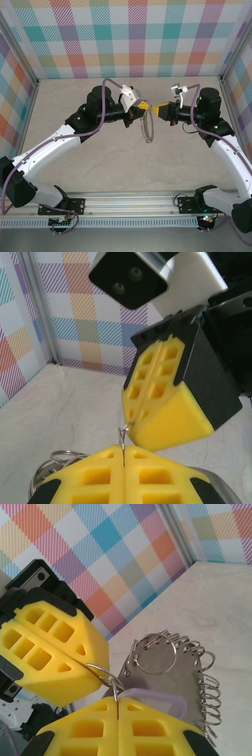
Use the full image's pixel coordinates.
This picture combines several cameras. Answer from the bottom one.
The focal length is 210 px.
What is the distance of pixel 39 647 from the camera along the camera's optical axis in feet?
0.348

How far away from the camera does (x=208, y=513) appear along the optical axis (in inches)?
26.22

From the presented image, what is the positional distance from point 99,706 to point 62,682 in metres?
0.027

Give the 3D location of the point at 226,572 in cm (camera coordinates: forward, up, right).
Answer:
(69.5, 18.9, 33.0)

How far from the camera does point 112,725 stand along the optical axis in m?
0.067

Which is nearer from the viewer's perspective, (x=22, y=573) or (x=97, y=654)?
(x=97, y=654)

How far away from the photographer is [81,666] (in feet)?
0.324

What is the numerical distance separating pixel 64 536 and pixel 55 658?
0.685 metres

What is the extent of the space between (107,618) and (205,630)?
407 mm

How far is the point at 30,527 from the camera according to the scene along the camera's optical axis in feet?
2.070

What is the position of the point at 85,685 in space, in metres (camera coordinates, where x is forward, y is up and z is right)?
(0.102, -0.028, -0.020)

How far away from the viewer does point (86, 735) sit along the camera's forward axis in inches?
2.86

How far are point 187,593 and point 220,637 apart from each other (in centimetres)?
26.0

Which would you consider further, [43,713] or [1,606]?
[43,713]

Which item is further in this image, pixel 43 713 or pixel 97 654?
pixel 43 713

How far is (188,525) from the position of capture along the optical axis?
2.558 ft

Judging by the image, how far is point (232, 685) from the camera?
42.8cm
